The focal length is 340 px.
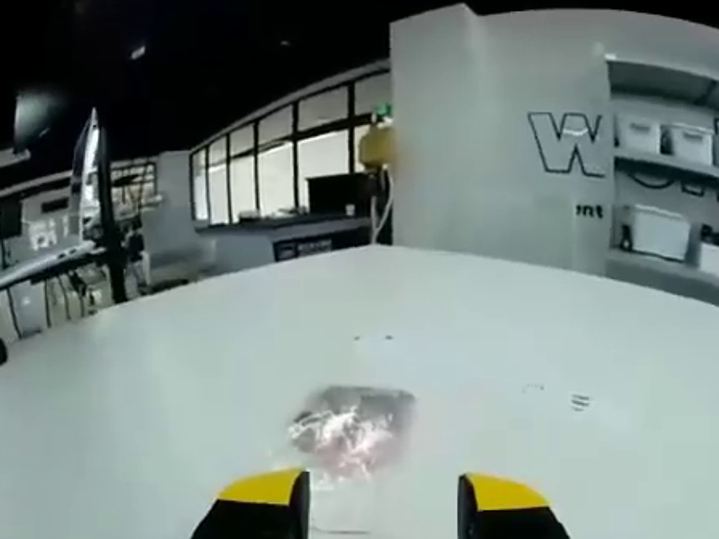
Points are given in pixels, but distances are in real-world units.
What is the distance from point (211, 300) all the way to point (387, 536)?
1.635ft

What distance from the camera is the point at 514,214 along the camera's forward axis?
1.829 meters

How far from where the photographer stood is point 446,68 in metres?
2.294

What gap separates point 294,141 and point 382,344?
4515mm

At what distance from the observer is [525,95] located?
210.0 cm

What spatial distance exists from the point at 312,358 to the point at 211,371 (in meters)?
0.104

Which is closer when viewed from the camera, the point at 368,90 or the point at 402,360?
the point at 402,360

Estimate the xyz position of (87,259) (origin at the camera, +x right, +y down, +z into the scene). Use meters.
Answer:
(-0.518, -0.043, 0.492)

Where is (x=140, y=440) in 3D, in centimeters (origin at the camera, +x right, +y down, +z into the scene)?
(-16.8, 12.0, 19.1)

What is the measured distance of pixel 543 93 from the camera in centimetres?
202.9

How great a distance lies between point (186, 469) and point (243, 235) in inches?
89.61

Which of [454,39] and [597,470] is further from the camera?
[454,39]

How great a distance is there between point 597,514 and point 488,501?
0.407 feet

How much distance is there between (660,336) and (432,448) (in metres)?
0.390

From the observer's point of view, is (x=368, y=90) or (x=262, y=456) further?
(x=368, y=90)

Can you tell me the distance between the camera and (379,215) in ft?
9.069

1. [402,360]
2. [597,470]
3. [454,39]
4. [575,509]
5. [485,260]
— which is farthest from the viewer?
[454,39]

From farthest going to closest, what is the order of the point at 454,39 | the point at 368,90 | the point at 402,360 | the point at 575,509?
the point at 368,90
the point at 454,39
the point at 402,360
the point at 575,509

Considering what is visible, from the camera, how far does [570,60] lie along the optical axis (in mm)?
1826

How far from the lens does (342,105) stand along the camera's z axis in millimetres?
3810

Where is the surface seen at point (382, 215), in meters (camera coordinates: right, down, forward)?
(0.188, -0.445, 2.756)

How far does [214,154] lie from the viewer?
17.578 ft

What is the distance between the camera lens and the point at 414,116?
251.9 centimetres
